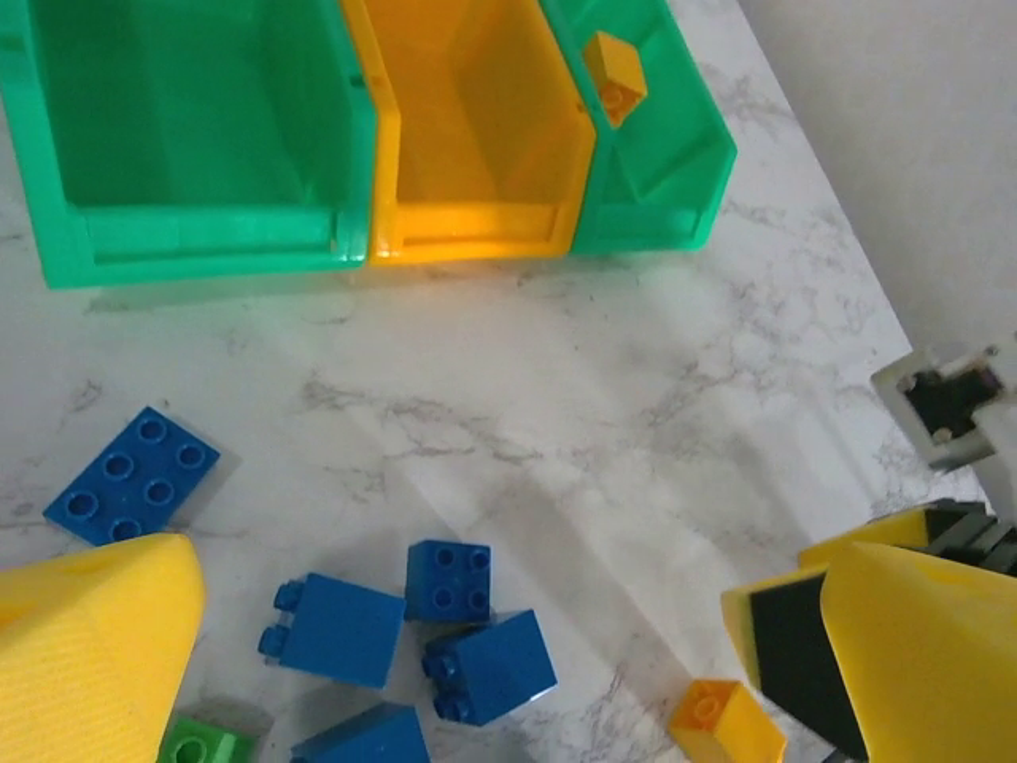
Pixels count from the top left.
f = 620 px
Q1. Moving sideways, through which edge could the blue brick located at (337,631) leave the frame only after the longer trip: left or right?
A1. right

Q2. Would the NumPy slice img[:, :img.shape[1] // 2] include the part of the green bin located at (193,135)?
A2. yes

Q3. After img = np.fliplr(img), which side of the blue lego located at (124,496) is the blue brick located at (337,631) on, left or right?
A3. left

